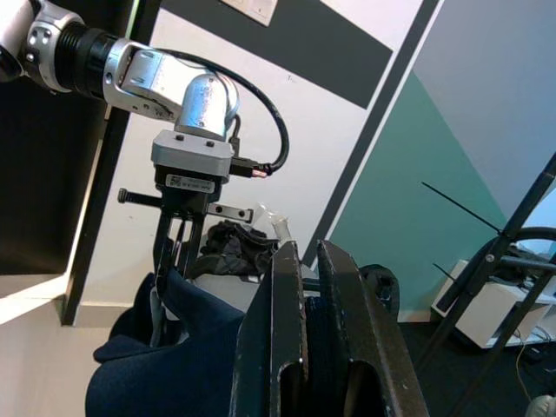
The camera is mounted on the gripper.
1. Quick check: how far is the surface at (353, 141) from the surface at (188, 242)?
40.7 in
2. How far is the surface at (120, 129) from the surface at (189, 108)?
30.1 in
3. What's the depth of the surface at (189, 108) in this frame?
11.6 in
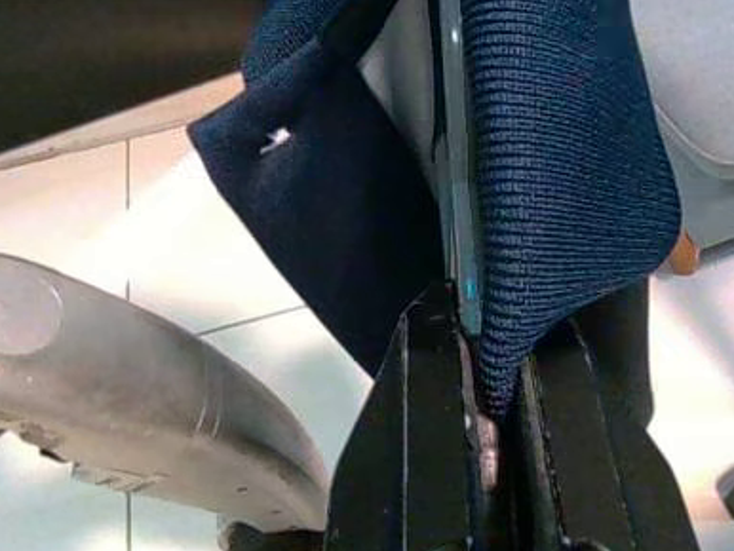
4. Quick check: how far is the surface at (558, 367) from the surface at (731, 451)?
37.5 in
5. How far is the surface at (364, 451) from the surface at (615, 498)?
0.9 in
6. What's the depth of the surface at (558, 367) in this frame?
3.1 in
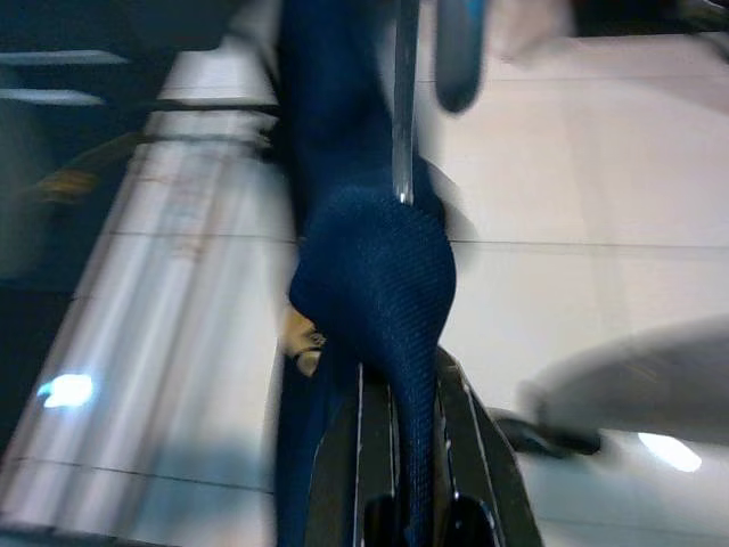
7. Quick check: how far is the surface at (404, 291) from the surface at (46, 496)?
42.4 in
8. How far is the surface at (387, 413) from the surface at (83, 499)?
40.4 in
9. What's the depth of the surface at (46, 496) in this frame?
34.0 in
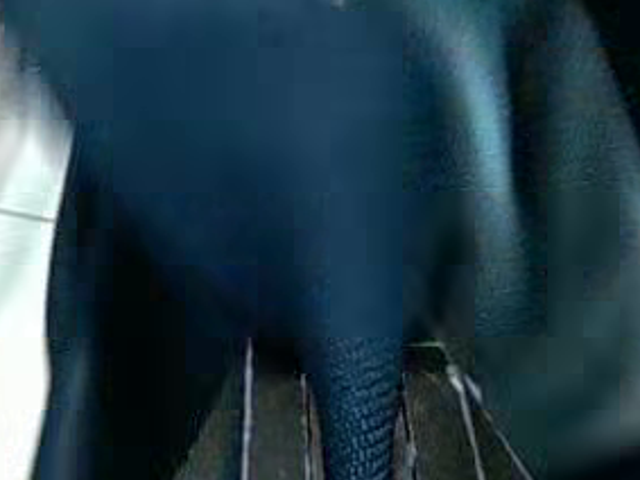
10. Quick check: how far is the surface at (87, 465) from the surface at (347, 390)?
1.9 in
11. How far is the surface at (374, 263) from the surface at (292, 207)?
0.4 in
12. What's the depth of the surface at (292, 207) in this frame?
3.6 in
